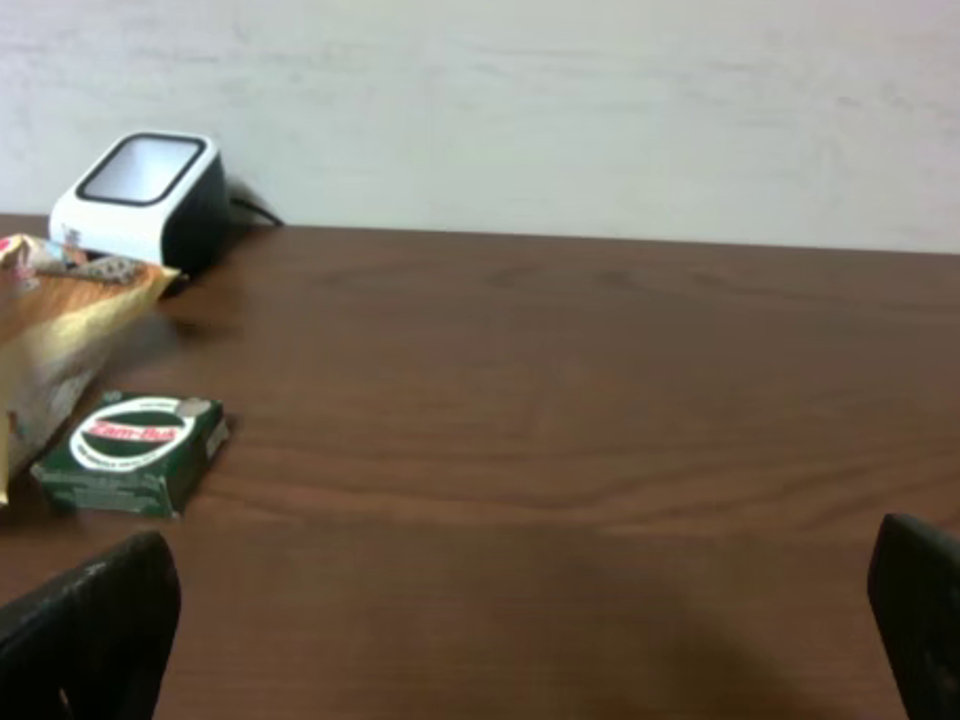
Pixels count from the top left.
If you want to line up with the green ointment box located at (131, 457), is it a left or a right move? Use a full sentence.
To reach the green ointment box located at (131, 457), the hand has to go left.
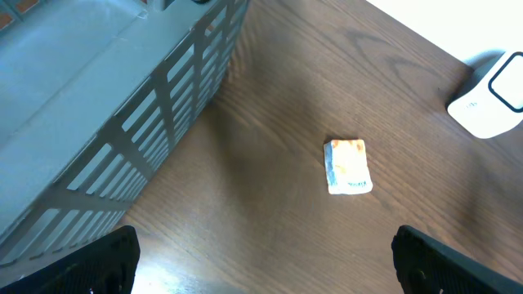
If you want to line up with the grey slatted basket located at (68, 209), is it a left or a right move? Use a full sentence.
To reach the grey slatted basket located at (68, 209), the hand has to go left.
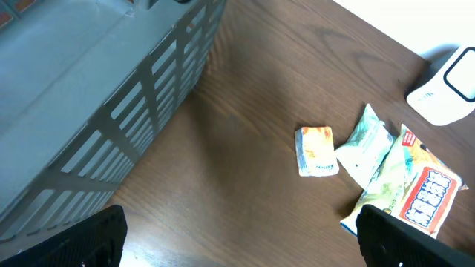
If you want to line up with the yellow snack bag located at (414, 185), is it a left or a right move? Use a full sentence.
To reach the yellow snack bag located at (414, 185), the hand has to go right.
